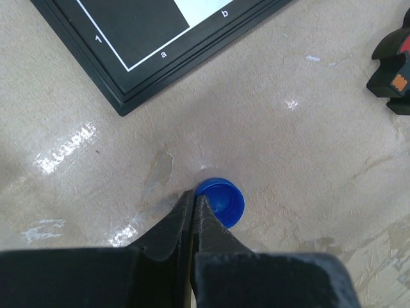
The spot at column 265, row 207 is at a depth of 17.0 cm.
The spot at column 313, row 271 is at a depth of 3.1 cm.
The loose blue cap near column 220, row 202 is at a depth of 15.8 cm.
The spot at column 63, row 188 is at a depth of 14.2 cm.
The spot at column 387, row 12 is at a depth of 15.5 cm.
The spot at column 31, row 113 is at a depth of 13.0 cm.
